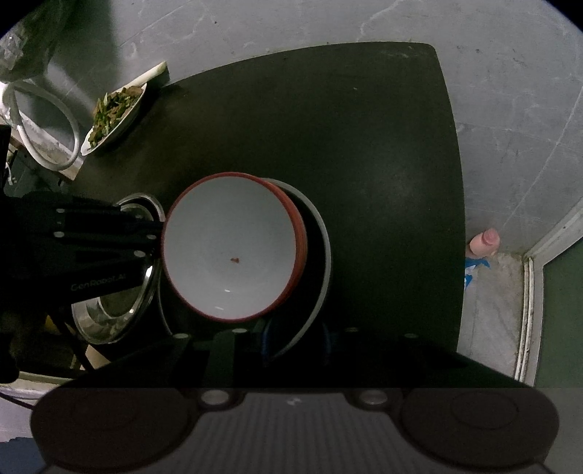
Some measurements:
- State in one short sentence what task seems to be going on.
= The gripper seems to be handling a white bowl over a round dish on the table.
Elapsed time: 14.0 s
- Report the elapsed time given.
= 14.0 s
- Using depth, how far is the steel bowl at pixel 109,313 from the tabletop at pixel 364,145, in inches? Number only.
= 11.8
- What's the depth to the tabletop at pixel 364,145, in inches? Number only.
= 8.8
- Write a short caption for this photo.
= Gripper tilting a red-rimmed white bowl
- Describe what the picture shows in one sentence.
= A black gripper is at a dark tabletop with a tilted white bowl with a red rim over a round dish, a metal bowl beside it, and a dish of greenish food near the far edge.
